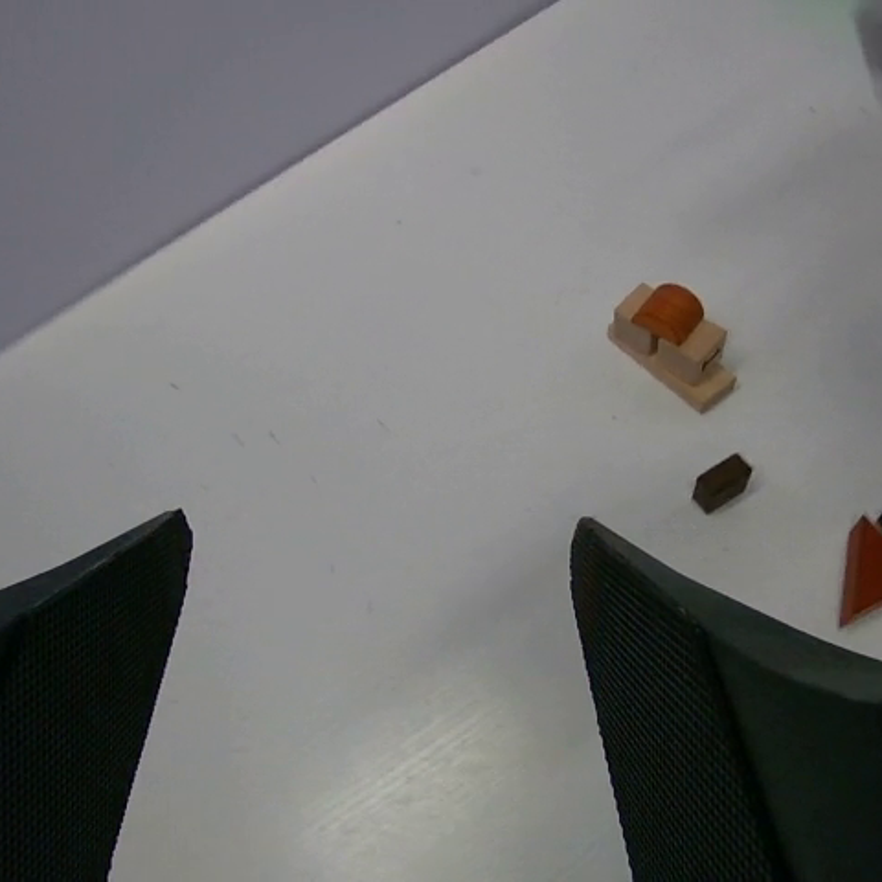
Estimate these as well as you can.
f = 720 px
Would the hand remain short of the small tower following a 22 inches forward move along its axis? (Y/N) N
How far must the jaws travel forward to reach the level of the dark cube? about 6.8 inches
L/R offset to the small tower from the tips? right by 6.7 inches
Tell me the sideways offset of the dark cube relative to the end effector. right by 7.5 inches
